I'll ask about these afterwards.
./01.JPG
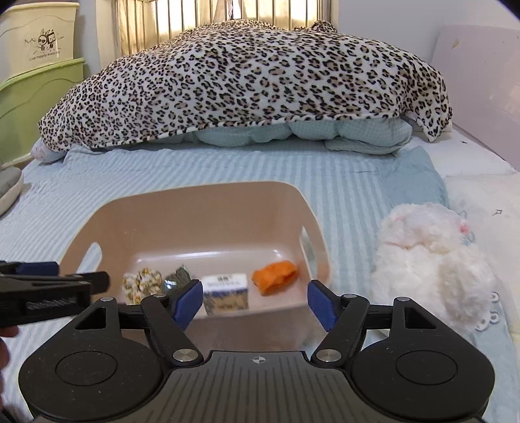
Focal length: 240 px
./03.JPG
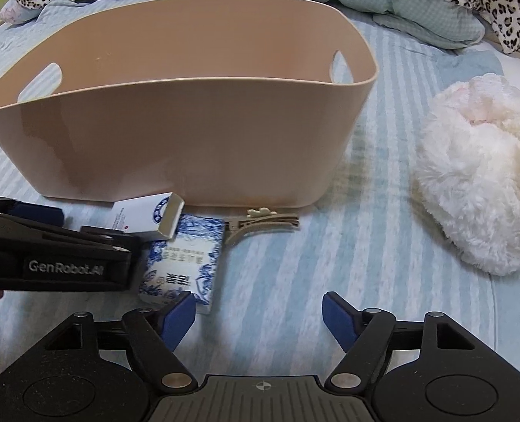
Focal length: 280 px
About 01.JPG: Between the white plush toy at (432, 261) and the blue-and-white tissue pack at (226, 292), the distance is 238 millimeters.
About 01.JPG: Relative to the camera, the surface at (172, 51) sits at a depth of 621 millimeters.
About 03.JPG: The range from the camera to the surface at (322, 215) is 223 millimeters.
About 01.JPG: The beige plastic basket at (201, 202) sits 340 millimeters from the camera.
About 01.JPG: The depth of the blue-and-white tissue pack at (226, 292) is 225 millimeters.
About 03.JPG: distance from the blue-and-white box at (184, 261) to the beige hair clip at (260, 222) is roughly 64 millimeters
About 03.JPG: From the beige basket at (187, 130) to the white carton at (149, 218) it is 67 millimeters.
